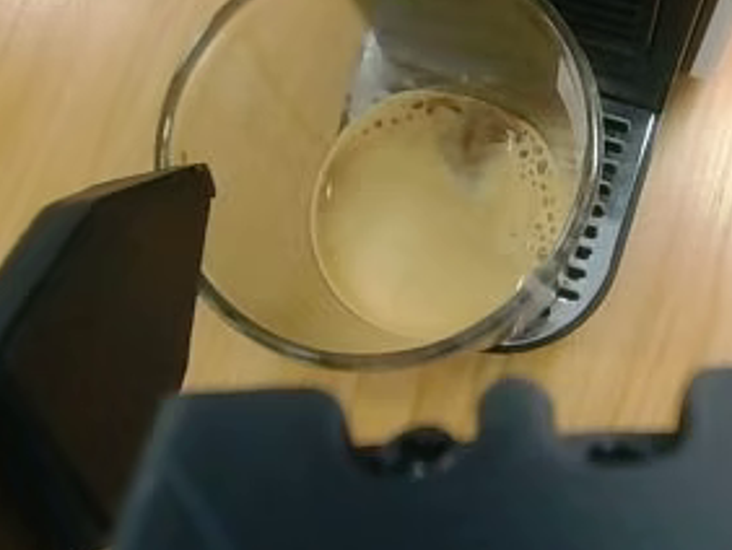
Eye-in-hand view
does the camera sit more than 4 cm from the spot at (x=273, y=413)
yes

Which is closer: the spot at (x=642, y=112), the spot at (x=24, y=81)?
spot at (x=642, y=112)

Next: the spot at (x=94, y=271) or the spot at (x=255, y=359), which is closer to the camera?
spot at (x=94, y=271)

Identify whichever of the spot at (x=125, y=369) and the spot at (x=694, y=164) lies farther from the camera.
spot at (x=694, y=164)

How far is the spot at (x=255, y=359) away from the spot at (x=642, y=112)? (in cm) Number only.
13.2

